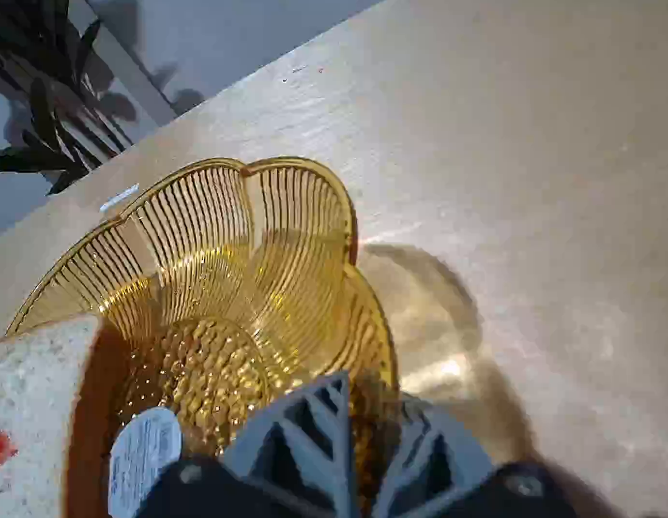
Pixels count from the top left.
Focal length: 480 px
So how far is the point at (382, 49) from the point at (629, 505) in inches? Leave out the unit. -> 12.4
So how far is the point at (440, 381) from the point at (410, 47) in inches? Leave out the unit. -> 9.7
So how far is the point at (551, 182) from the point at (474, 356) in inches? Leave out the unit. -> 3.2
Would the point at (440, 381) be farther from the viewpoint than the point at (551, 182)? -> No.
Tell me the distance from the camera to the point at (629, 505). Report lengths in inches. Leave out the unit. -> 4.1
Could you check which is nearer to the camera, the point at (294, 36) or the point at (382, 49)? -> point at (382, 49)
Given the point at (410, 47) and the point at (474, 356), return the one farther from the camera. -> point at (410, 47)
